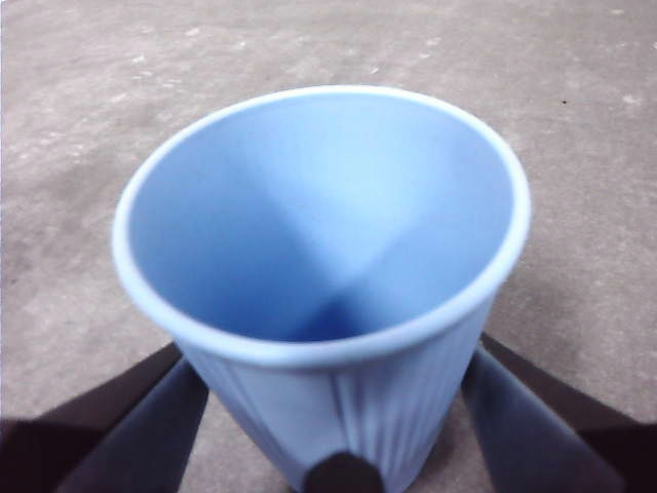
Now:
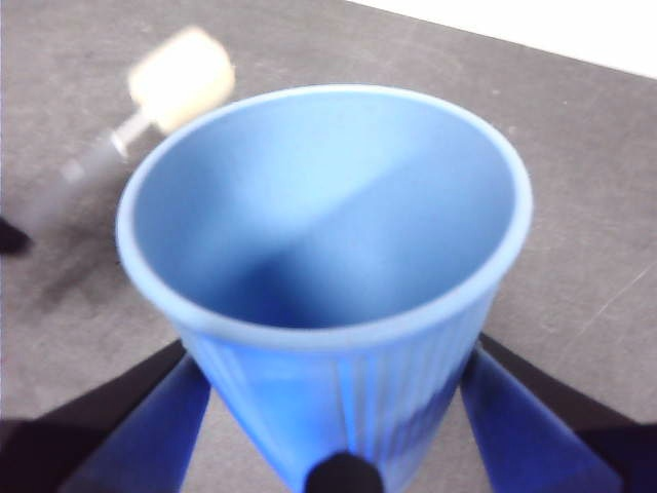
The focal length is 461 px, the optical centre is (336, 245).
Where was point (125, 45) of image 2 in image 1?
[119, 46]
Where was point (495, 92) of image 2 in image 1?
[615, 13]
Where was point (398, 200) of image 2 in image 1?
out of view
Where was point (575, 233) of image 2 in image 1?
out of view
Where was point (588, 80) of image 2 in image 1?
out of view
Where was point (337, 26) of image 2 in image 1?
out of view
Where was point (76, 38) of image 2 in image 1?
[68, 49]
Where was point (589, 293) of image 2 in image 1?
out of view
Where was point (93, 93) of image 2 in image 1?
[66, 92]
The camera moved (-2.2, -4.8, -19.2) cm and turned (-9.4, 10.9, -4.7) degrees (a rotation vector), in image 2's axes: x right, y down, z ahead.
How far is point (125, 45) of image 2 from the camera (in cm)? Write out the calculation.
Same point in image 1: (119, 46)
Lens distortion: small
Corrected for the turn = (119, 46) rotated by (9.4, -10.9, 4.7) degrees = (-6, -111)
Shift in y = -111 - 45 = -156 px
Pixels from centre = -111 - 245 = -356 px
Depth = (focal length · move down - pixels from centre · move ahead) / shift = (461 · (-4.8) - (-356) · (-19.2)) / (-156) = (-2212.8 - 6835.2) / (-156) = -9048 / (-156) = 58.0 cm
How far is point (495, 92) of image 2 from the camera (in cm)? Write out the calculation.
Same point in image 1: (615, 13)
Lens distortion: small
Corrected for the turn = (615, 13) rotated by (9.4, -10.9, 4.7) degrees = (546, -41)
Shift in y = -41 - 92 = -133 px
Pixels from centre = -41 - 245 = -286 px
Depth = (focal length · move down - pixels from centre · move ahead) / shift = (461 · (-4.8) - (-286) · (-19.2)) / (-133) = (-2212.8 - 5491.2) / (-133) = -7704 / (-133) = 57.9 cm
